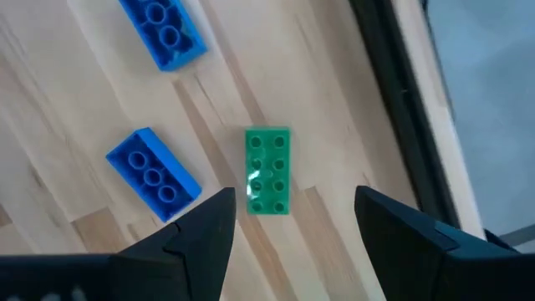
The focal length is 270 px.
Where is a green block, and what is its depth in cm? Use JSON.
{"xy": [268, 165], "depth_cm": 19.3}
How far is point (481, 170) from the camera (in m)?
0.214
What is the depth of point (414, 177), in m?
0.209
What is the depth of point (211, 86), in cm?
20.1
